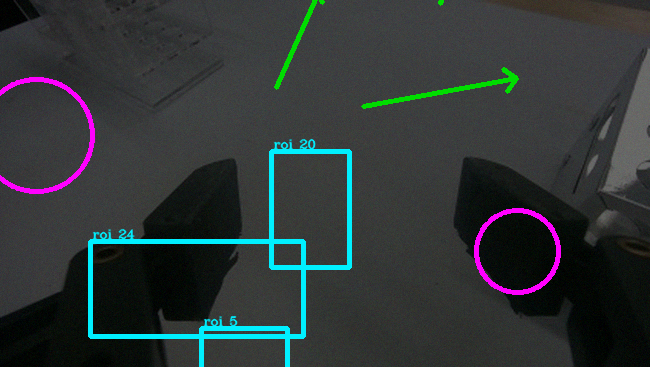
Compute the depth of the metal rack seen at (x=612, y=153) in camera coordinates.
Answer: about 12.0 cm
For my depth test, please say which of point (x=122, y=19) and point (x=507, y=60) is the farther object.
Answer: point (x=507, y=60)
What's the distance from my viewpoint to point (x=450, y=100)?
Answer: about 25.4 cm
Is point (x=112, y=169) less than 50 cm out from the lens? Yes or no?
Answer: yes
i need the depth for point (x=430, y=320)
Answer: about 15.7 cm
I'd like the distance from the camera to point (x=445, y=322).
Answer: about 15.6 cm
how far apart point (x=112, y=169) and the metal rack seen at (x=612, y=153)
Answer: about 27.8 cm
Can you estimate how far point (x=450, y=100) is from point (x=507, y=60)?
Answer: about 7.7 cm
